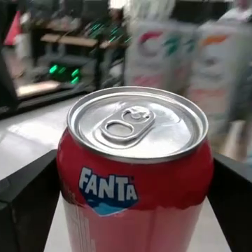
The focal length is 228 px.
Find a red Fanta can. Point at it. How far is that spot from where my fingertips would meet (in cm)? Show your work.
Where the fingertips would meet: pixel (133, 165), depth ≈ 10.9 cm
Red Fanta can: pixel (134, 182), depth ≈ 7.5 cm
Forward = object depth - fingertip depth = 7.5 - 10.9 = -3.4 cm
Right of the fingertips ≈ -0.3 cm
Down from the fingertips ≈ 0.0 cm
Straight-line distance = √(forward² + right² + down²) = √((-3.4)² + (-0.3)² + 0.0²) = 3.4 cm
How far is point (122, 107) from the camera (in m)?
0.101
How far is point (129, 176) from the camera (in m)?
0.074
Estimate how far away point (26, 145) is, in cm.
39.6
